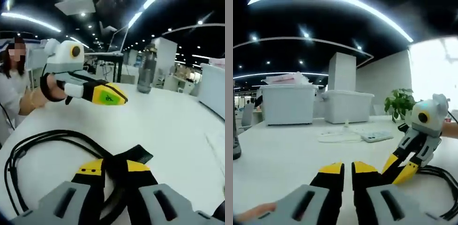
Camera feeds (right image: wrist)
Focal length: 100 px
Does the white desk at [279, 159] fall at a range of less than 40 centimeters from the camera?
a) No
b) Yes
b
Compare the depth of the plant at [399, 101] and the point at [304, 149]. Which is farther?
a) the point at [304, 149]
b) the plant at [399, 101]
b
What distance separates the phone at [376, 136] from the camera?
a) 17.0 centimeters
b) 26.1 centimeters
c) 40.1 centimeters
c
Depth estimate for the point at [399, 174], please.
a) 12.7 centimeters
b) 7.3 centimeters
a
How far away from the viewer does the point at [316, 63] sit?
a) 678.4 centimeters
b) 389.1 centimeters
b
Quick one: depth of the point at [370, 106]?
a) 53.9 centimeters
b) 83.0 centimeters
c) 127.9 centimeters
b
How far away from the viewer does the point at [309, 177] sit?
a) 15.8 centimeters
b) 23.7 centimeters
a
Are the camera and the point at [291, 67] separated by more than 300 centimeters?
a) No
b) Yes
b
